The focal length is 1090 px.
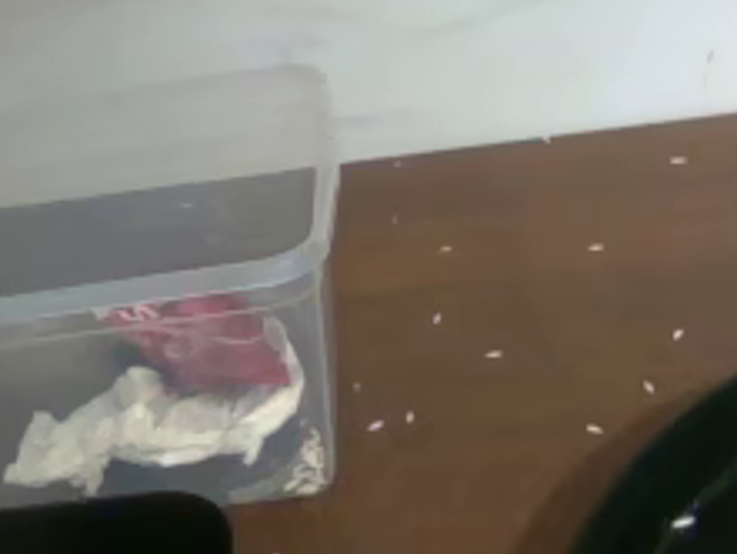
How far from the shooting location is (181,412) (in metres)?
0.348

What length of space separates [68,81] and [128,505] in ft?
1.173

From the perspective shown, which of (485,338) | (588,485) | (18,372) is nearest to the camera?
(18,372)

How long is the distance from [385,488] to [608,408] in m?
0.087

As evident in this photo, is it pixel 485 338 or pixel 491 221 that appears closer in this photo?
pixel 485 338

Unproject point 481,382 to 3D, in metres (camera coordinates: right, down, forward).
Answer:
(0.042, 0.040, 0.420)

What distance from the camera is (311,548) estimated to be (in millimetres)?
351

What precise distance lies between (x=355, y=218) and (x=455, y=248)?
64mm

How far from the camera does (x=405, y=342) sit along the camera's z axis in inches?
17.81

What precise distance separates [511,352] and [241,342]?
0.143 metres

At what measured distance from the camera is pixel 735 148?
22.62 inches

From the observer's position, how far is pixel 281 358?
1.108 feet

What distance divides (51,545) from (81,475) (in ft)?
0.137

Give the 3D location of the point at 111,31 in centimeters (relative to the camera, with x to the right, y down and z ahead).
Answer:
(-14.4, -13.6, 59.7)

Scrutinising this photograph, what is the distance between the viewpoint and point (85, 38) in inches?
23.56

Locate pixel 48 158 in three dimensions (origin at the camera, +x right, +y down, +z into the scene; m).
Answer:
(-0.191, -0.070, 0.630)

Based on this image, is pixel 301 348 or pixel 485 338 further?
pixel 485 338

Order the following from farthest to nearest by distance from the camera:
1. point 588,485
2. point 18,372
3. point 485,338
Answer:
point 485,338 → point 588,485 → point 18,372

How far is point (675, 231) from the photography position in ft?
1.653

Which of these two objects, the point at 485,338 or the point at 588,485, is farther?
the point at 485,338

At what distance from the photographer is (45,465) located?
14.09 inches

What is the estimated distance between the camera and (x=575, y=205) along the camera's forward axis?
0.541 m

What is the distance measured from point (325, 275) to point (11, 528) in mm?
124
